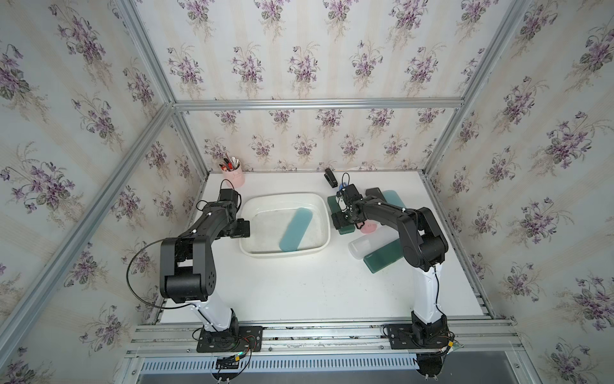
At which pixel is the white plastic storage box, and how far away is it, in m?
(270, 214), 1.060 m
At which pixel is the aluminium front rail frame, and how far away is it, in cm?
(482, 346), 74.2 cm
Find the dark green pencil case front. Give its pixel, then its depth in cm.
(376, 260), 90.9 cm
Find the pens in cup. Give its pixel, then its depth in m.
(227, 166), 1.073 m
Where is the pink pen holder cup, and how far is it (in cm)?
(237, 176), 109.9 cm
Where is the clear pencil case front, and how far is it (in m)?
(359, 247), 0.943 m
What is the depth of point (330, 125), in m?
1.08
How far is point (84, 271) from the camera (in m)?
0.60
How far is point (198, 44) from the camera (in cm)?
81.2
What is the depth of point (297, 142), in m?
1.15
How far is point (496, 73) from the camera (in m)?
0.84
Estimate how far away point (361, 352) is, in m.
0.73
